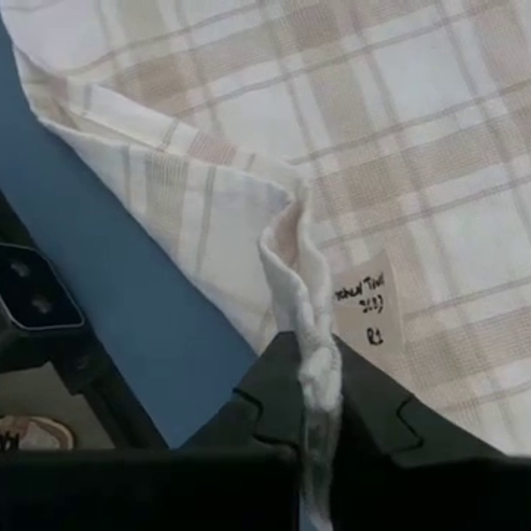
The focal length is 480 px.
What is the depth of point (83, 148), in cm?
20.8
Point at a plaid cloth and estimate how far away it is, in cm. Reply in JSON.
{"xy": [503, 132], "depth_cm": 20.1}
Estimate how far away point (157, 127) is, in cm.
21.5
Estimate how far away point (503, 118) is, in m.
0.202
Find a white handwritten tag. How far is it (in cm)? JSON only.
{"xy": [365, 288], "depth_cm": 20.0}
